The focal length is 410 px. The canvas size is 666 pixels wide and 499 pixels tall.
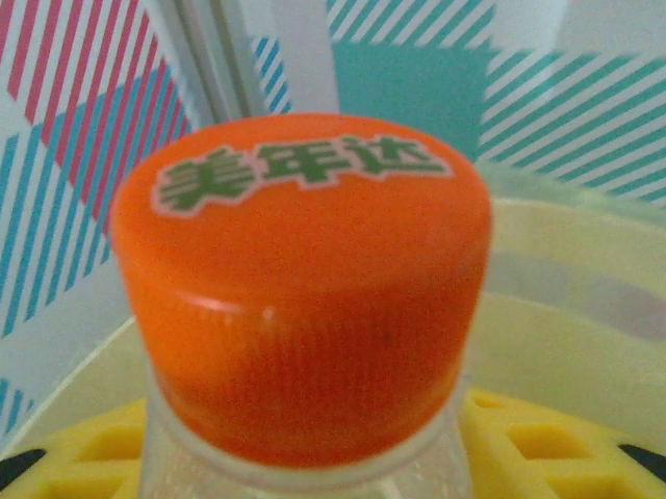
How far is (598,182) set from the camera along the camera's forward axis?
0.636 feet

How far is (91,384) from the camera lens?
0.135 meters

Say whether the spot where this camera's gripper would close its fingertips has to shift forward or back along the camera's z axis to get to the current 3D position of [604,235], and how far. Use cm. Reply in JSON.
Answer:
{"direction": "forward", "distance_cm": 5.6}

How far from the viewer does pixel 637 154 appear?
17.8cm

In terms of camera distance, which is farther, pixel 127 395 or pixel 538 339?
pixel 538 339

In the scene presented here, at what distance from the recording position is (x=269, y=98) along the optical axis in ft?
0.911

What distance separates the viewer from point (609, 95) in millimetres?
170

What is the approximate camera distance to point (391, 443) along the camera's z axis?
63mm

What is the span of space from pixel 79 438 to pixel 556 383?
20.7 centimetres

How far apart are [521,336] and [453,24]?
0.151 m

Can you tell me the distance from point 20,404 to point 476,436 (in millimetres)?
270

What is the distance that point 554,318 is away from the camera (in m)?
0.184

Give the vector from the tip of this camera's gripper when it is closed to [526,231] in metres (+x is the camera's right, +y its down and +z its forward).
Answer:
(0.081, -0.043, 0.074)

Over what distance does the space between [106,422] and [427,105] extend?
20.5 centimetres

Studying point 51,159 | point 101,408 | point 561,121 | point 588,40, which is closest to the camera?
point 101,408

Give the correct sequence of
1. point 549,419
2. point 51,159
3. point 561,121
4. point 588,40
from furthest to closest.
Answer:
point 51,159, point 561,121, point 588,40, point 549,419

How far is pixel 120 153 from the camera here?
242mm

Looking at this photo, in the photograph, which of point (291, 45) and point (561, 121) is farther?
point (291, 45)

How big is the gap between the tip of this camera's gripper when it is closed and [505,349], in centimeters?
14.5

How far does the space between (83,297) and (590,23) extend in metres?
0.294

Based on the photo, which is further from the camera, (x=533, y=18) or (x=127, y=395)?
(x=533, y=18)

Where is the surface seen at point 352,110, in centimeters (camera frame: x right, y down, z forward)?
(1.5, -8.5, 24.8)

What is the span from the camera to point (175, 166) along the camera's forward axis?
0.070 m

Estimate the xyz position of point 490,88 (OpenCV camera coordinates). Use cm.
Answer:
(7.9, -7.8, 19.5)

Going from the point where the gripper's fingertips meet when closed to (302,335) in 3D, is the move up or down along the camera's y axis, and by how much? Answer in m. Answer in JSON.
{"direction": "up", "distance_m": 0.025}

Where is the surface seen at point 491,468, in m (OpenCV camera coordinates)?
(0.026, 0.034, 0.064)

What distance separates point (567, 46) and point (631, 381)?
144 millimetres
